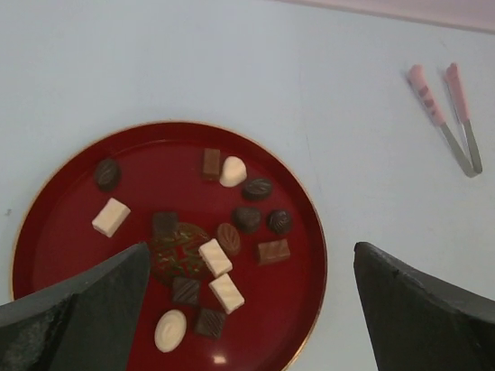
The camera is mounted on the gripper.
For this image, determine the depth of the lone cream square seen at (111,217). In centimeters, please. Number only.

35.3

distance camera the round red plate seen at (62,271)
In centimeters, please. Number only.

34.1

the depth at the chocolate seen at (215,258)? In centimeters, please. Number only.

35.3

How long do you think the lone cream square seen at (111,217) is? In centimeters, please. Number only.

3.6

